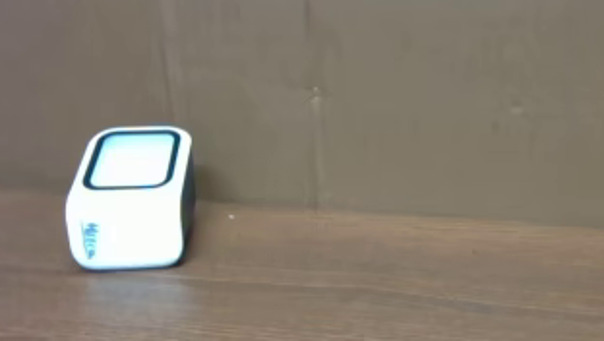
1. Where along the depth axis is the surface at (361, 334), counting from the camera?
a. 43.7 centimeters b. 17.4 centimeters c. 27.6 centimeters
a
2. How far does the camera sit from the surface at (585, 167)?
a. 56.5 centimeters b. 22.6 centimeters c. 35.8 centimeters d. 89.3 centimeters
a
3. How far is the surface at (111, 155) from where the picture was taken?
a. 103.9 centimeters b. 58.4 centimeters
b
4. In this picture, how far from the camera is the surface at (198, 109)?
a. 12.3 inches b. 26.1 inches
b
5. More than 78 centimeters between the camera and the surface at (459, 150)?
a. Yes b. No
b
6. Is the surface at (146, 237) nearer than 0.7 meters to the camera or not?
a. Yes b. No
a
